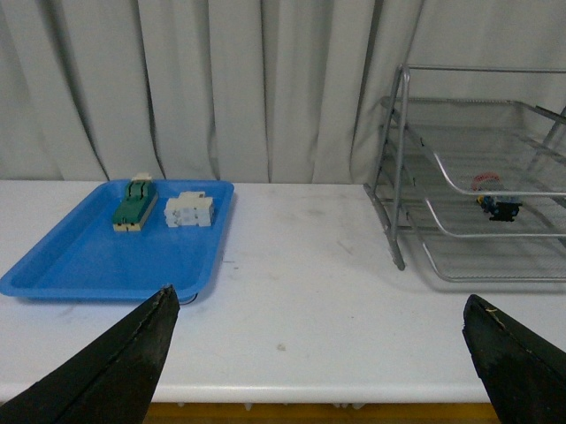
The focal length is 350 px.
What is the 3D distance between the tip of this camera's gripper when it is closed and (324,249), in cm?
47.7

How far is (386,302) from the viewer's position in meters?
0.472

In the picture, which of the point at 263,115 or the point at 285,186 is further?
the point at 285,186

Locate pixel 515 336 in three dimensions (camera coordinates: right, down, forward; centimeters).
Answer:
(5.3, 2.7, 7.9)

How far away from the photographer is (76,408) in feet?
0.197

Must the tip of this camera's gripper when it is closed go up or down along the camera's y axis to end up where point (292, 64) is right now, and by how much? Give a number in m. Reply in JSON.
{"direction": "up", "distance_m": 0.288}

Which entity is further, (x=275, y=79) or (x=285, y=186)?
(x=285, y=186)

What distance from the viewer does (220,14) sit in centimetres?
56.6

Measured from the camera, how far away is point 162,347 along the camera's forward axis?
9.1 cm

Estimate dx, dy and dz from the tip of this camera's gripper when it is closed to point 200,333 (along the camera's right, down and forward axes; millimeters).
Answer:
(-107, 117, 318)

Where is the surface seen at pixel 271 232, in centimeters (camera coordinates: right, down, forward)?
(-1.9, 2.7, 61.1)

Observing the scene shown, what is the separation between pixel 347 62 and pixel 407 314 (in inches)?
16.80

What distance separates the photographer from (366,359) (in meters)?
0.393

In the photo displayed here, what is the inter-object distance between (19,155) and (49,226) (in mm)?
235

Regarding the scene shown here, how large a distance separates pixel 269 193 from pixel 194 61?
28.6 centimetres

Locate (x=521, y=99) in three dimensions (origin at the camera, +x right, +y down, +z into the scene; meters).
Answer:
(0.449, -0.222, 0.658)

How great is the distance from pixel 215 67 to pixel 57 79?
289 millimetres

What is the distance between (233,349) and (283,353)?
5.8 cm

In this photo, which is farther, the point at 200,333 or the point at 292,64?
the point at 292,64

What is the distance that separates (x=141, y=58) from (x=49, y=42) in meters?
0.149

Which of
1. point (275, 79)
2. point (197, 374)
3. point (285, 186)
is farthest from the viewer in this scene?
point (285, 186)

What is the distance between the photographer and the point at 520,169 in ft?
2.102

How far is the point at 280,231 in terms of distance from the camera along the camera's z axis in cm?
61.4

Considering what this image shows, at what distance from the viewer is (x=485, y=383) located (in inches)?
3.51

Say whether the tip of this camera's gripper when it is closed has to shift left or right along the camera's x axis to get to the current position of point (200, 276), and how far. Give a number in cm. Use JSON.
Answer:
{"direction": "left", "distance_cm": 11.7}

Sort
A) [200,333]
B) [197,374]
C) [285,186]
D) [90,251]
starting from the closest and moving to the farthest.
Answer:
1. [197,374]
2. [200,333]
3. [90,251]
4. [285,186]

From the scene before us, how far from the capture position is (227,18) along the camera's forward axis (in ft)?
1.870
